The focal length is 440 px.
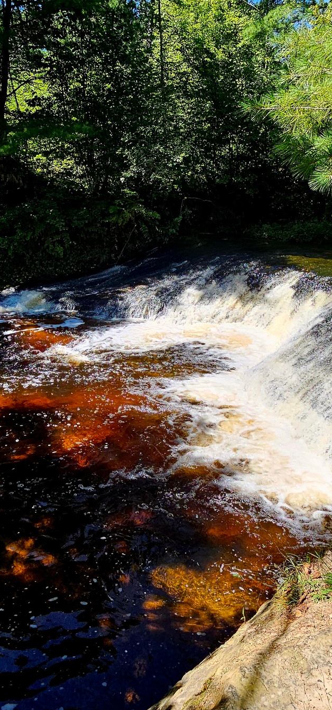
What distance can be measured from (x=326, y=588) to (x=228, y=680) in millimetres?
836

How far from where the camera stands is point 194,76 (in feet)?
41.0

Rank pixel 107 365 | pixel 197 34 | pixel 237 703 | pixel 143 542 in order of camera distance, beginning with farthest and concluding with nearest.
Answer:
pixel 197 34
pixel 107 365
pixel 143 542
pixel 237 703

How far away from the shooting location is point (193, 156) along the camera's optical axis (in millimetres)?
13038

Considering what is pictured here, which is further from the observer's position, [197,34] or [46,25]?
[197,34]

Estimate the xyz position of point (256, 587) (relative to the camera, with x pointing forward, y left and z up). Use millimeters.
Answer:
(3094, -623, -1594)

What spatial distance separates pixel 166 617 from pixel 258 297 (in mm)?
6290

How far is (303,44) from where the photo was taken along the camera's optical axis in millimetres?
4452

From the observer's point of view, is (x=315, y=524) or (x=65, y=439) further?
(x=65, y=439)

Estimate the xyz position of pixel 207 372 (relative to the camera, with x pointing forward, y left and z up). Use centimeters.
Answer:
(644, -61, -25)

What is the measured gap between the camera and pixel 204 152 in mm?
13447

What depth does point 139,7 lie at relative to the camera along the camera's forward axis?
11680mm

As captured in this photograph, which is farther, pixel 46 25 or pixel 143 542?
pixel 46 25

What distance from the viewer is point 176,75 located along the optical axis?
1243 centimetres

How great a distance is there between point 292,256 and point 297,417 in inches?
214

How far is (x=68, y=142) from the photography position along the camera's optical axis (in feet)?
39.0

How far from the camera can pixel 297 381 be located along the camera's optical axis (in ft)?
18.3

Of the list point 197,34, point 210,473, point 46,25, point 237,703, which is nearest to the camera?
point 237,703

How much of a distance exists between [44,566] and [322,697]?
2.13m

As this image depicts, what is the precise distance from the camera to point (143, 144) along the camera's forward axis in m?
12.1

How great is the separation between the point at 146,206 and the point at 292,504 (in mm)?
10982

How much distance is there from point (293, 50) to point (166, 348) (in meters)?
4.46

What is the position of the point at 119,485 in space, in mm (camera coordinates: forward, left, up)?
(4076, 417, -1179)
